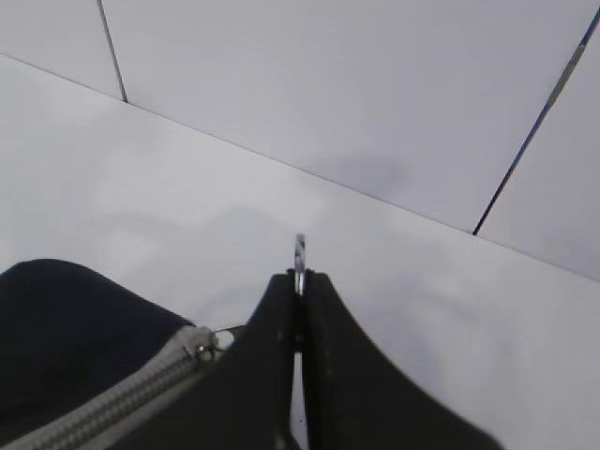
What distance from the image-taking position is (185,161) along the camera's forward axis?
1.570 feet

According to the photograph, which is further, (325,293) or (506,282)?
(506,282)

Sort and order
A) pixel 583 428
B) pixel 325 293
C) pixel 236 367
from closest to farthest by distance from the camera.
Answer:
1. pixel 236 367
2. pixel 325 293
3. pixel 583 428

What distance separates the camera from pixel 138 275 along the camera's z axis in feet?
1.25

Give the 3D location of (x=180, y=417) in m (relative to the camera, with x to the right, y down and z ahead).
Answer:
(-0.016, 0.028, 0.062)

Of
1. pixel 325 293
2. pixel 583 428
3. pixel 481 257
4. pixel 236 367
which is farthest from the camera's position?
pixel 481 257

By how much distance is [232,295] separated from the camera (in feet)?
1.22

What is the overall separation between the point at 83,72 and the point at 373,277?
41.1 cm

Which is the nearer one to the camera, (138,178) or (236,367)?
(236,367)

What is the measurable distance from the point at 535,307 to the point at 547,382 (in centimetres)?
6.3

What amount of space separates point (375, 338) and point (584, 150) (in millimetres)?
208

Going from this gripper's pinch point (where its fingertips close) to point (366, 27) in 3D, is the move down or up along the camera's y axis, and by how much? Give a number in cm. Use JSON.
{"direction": "up", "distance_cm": 16.3}

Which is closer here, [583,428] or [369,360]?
[369,360]

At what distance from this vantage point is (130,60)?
493mm

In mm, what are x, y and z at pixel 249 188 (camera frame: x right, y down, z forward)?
(-52, -19, 456)

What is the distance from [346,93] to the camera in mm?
398

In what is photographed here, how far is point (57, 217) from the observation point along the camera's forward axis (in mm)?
418

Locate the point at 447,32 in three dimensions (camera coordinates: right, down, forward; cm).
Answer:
(10.3, -12.4, 32.7)

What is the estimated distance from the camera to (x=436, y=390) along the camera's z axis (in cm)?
32.8

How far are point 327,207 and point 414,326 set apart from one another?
0.462 ft

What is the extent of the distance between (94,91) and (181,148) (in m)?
0.15

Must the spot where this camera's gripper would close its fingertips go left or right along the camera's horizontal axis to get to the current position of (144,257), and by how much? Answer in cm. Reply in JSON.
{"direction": "left", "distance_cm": 13.3}

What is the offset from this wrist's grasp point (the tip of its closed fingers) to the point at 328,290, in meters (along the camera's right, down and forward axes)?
(0.007, -0.007, -0.016)

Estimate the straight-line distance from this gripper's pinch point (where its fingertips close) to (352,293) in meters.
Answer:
0.27

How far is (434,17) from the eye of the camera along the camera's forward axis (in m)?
0.32

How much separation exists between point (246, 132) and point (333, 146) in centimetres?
10.0

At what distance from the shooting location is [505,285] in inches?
15.46
